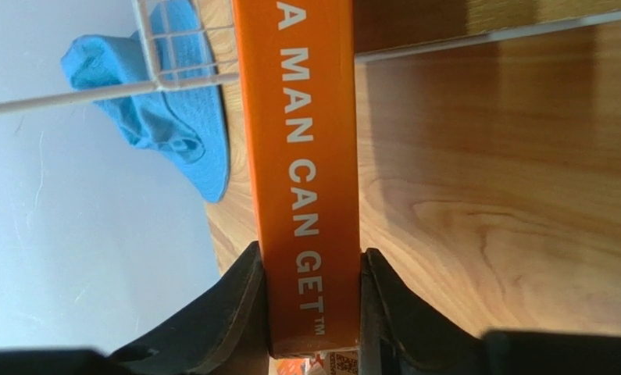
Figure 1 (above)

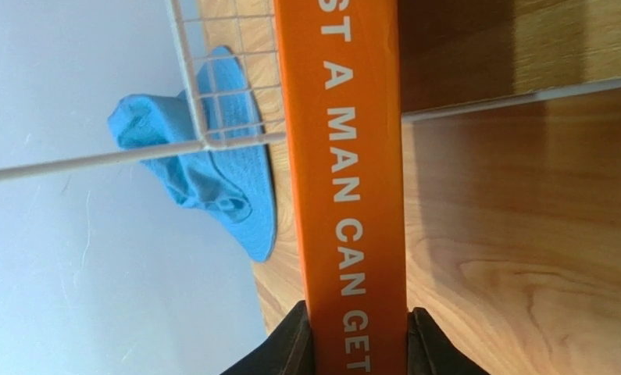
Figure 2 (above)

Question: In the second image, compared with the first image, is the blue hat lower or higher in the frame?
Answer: lower

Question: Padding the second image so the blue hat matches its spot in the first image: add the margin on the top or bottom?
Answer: bottom

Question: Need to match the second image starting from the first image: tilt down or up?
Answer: up

